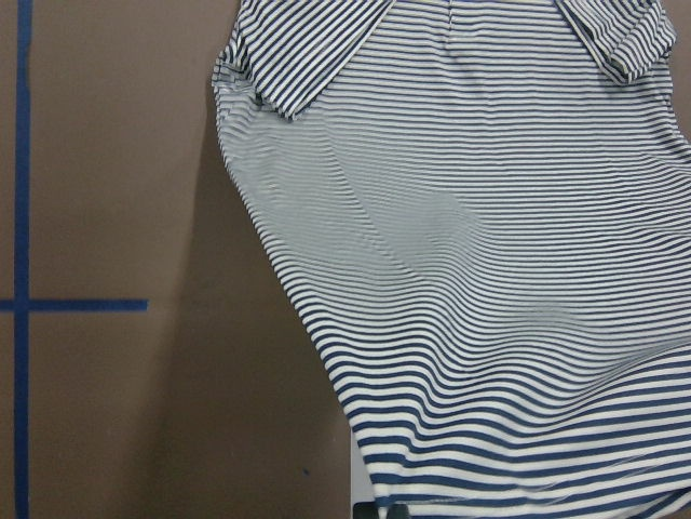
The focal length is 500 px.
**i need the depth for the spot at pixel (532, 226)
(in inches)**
17.5 inches

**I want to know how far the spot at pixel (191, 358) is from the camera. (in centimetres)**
42.1 centimetres

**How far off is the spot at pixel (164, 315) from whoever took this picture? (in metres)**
0.414 metres

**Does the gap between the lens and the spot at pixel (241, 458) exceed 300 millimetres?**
yes

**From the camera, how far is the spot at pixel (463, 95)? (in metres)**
0.458 metres

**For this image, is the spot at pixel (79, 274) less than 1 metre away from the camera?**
yes

